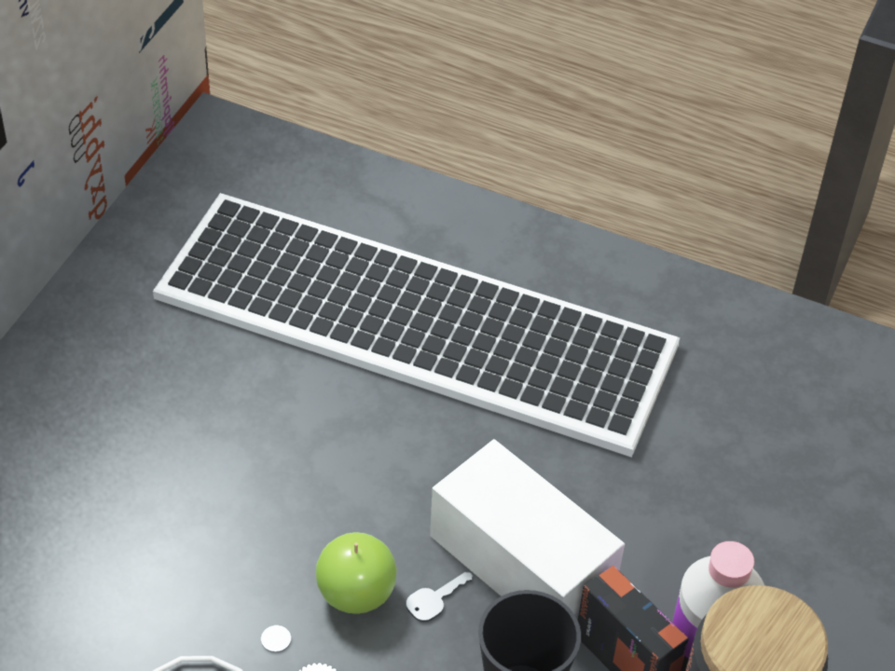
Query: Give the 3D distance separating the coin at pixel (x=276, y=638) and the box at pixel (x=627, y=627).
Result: roughly 0.26 metres
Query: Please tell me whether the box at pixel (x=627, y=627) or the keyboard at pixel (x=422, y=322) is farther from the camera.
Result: the keyboard
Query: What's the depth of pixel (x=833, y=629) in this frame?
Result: roughly 1.41 metres
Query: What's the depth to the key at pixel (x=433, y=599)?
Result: roughly 1.41 metres
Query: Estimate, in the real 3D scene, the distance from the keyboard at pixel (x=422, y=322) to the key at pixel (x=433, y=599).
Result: roughly 0.27 metres
